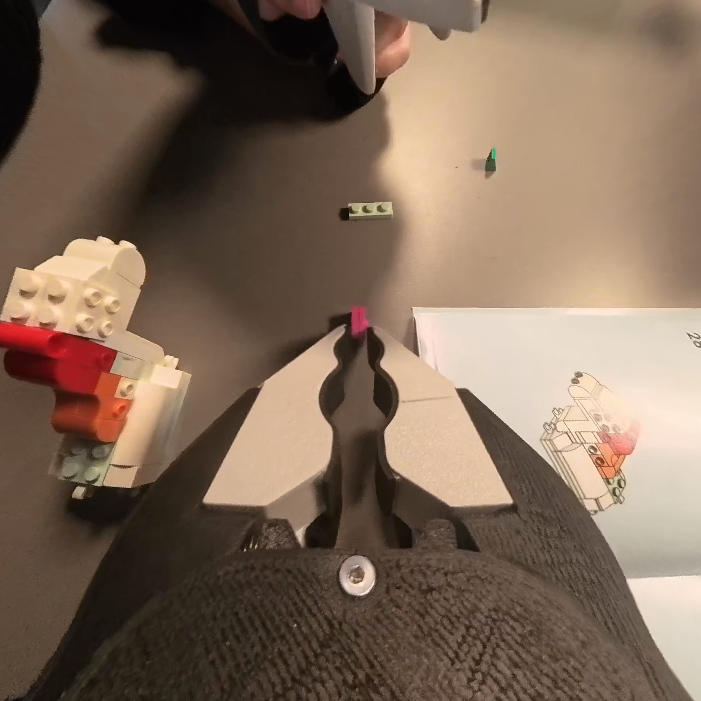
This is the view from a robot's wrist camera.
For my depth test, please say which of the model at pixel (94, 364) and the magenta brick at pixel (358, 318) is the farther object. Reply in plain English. It would be the magenta brick.
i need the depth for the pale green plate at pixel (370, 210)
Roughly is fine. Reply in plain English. Looks like 17 cm.
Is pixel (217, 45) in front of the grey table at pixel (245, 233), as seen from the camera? No.
